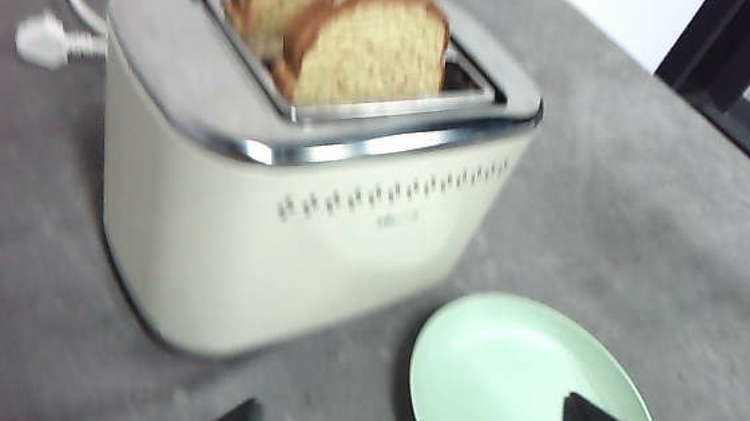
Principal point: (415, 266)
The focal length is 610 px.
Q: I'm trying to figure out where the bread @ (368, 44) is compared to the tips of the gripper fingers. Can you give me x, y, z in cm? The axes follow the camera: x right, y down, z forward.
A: (-2.6, -14.7, 19.9)
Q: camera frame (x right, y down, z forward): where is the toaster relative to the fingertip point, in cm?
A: (-7.5, -5.3, 18.0)
